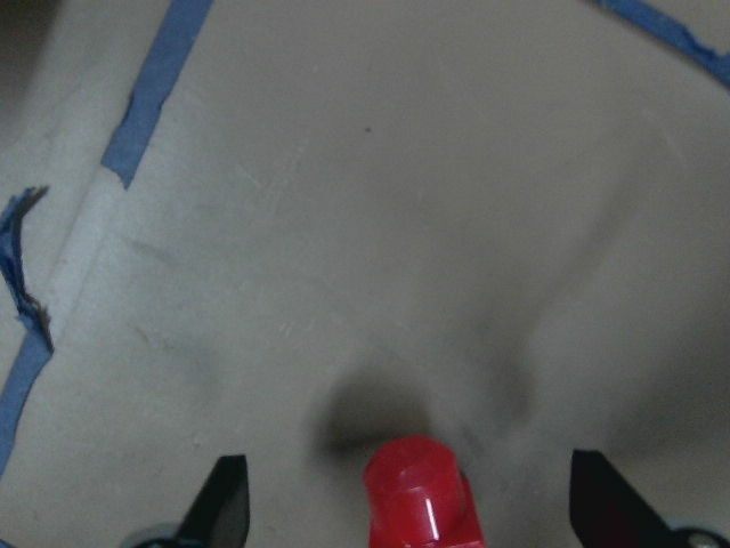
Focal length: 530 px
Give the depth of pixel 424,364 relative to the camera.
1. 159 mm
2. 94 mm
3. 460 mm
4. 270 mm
1
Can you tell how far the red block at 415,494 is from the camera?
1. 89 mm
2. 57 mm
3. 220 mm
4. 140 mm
4
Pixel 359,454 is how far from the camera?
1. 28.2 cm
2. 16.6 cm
2
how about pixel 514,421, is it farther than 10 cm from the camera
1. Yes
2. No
1
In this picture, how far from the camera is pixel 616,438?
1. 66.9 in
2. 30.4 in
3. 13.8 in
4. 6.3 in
4
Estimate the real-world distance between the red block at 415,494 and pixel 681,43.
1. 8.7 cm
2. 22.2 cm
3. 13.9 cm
3
